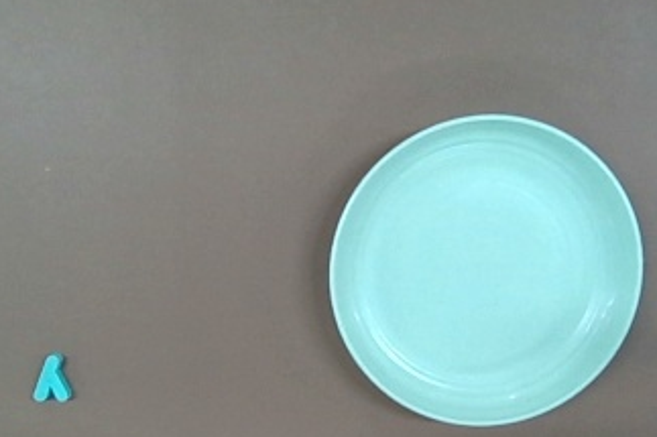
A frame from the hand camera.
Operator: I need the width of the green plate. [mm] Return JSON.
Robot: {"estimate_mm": 198}
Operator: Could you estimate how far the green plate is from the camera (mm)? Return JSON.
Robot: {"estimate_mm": 519}
